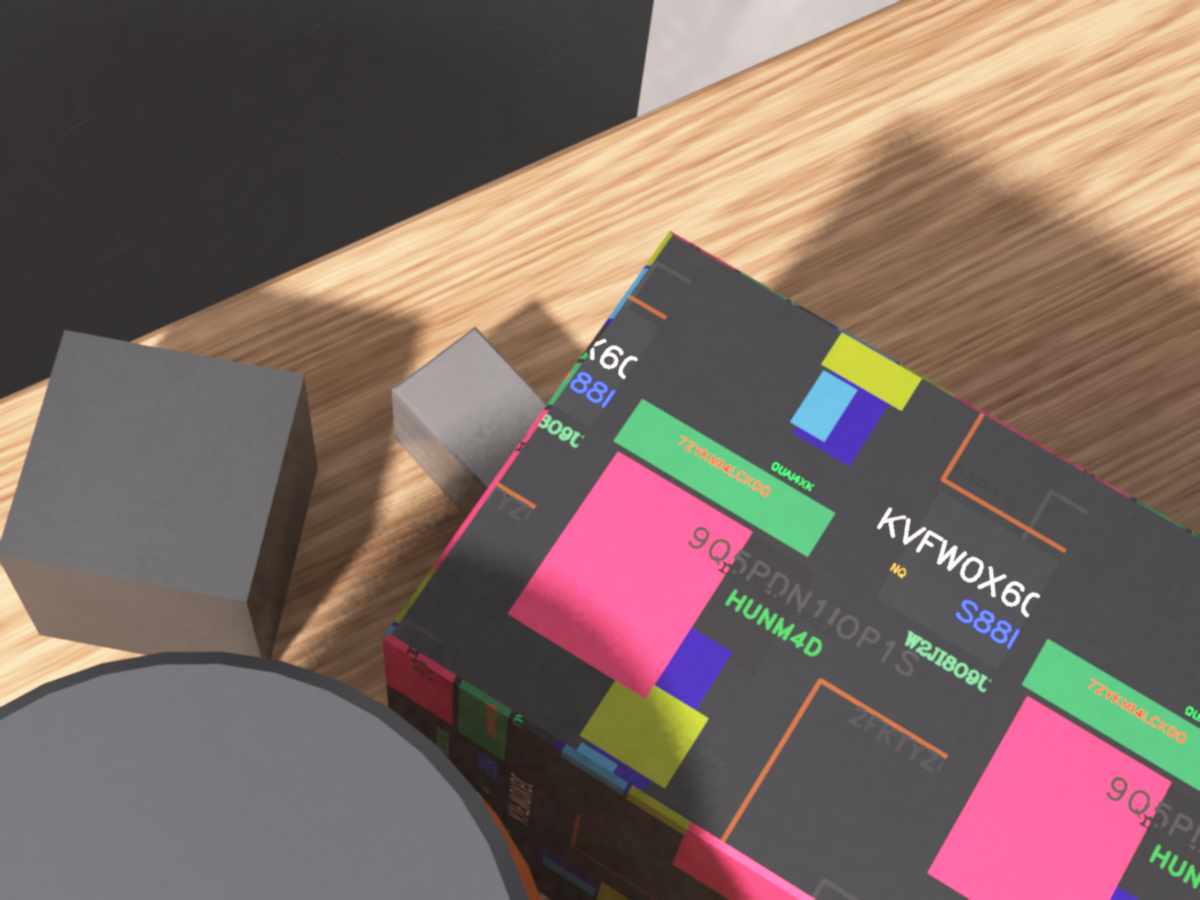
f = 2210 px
| range delta the block at (161, 500) minus the surface at (278, 692) | 9 centimetres |
| the surface at (1107, 672) distance from viewpoint | 27 centimetres |
| farther from camera (the surface at (589, 611) vs the surface at (774, 274)) | The surface at (774, 274) |
| camera-to-surface at (231, 712) distance | 23 centimetres |
| depth to the surface at (460, 715) | 28 centimetres |
| depth of the surface at (84, 672) | 23 centimetres |
